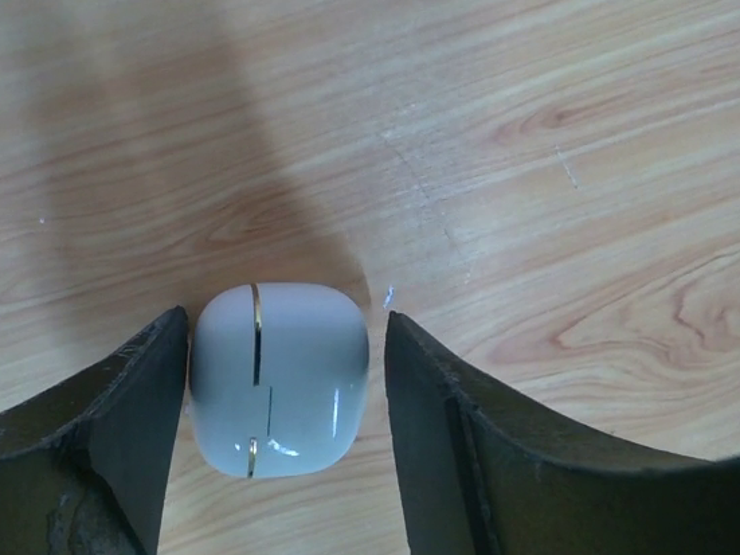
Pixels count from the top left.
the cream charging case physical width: 4.2 cm
